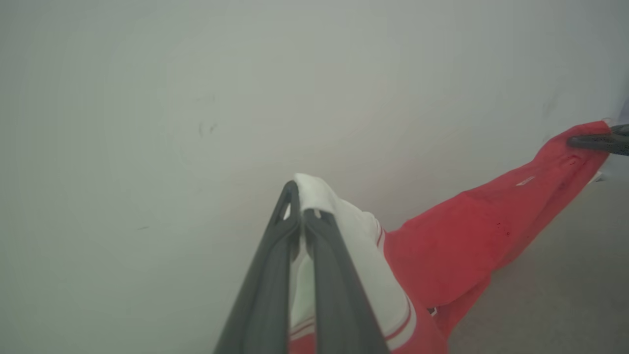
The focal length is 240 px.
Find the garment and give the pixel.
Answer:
[467,231]

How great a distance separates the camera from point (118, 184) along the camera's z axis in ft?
1.037

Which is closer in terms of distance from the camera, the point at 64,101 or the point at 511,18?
the point at 64,101

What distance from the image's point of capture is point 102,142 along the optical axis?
0.292 metres

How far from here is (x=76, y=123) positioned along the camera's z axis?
0.900ft

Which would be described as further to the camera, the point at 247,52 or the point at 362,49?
the point at 362,49

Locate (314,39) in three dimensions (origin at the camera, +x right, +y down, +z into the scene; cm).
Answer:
(-0.1, -17.8, 32.9)

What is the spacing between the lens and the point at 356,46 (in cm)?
35.4

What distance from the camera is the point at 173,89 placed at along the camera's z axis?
297 mm

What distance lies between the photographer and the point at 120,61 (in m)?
0.268

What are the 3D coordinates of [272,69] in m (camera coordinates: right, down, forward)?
(-0.058, -0.135, 0.327)

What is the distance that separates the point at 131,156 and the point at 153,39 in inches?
5.88

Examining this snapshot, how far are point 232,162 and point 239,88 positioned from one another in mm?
109

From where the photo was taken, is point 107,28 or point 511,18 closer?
point 107,28

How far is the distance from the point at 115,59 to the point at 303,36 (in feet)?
0.751

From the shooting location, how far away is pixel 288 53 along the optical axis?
0.326 metres

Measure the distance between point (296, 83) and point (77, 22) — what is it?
0.255 metres

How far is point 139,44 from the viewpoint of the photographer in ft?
0.880
